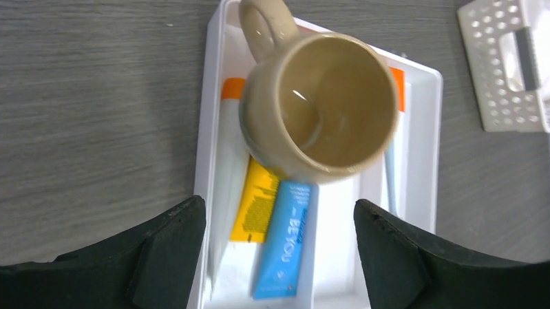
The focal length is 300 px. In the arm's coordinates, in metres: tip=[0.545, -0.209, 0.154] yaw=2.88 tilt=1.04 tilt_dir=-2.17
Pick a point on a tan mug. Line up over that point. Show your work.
Tan mug: at (319, 113)
Where the gripper would land: (224, 198)
Offset right in the image: about 0.075 m
Offset up in the image: about 0.071 m
Image right, in the arm's axes = (cos(yaw), sin(yaw)) = (cos(2.88), sin(2.88)) = (-0.966, 0.259)
Image up, in the arm's axes = (-sin(yaw), cos(yaw)) = (-0.259, -0.966)
Move = offset right * image right + offset up * image up = 0.075 * (-0.966, 0.259) + 0.071 * (-0.259, -0.966) = (-0.091, -0.049) m
New position = tip + move = (0.545, -0.209) + (-0.091, -0.049) = (0.454, -0.258) m
Length of the move = sqrt((-0.091)^2 + (-0.049)^2) = 0.103 m
Lined up already (within 0.02 m)? 0.103 >= 0.02, so no
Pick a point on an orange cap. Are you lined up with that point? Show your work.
Orange cap: at (233, 84)
Where the gripper would land: (224, 198)
Offset right in the image: about 0.008 m
Offset up in the image: about 0.091 m
Image right, in the arm's axes = (cos(yaw), sin(yaw)) = (cos(2.88), sin(2.88)) = (-0.966, 0.259)
Image up, in the arm's axes = (-sin(yaw), cos(yaw)) = (-0.259, -0.966)
Move = offset right * image right + offset up * image up = 0.008 * (-0.966, 0.259) + 0.091 * (-0.259, -0.966) = (-0.031, -0.086) m
New position = tip + move = (0.545, -0.209) + (-0.031, -0.086) = (0.514, -0.295) m
Length of the move = sqrt((-0.031)^2 + (-0.086)^2) = 0.091 m
Lined up (within 0.02 m)? 0.091 >= 0.02, so no
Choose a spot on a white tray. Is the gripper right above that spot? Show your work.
White tray: at (331, 301)
Where the gripper would land: (224, 198)
Offset right in the image: about 0.125 m
Offset up in the image: about -0.107 m
Image right, in the arm's axes = (cos(yaw), sin(yaw)) = (cos(2.88), sin(2.88)) = (-0.966, 0.259)
Image up, in the arm's axes = (-sin(yaw), cos(yaw)) = (-0.259, -0.966)
Move = offset right * image right + offset up * image up = 0.125 * (-0.966, 0.259) + (-0.107) * (-0.259, -0.966) = (-0.093, 0.136) m
New position = tip + move = (0.545, -0.209) + (-0.093, 0.136) = (0.452, -0.073) m
Length of the move = sqrt((-0.093)^2 + 0.136^2) = 0.165 m
Lined up (within 0.02 m)? 0.165 >= 0.02, so no
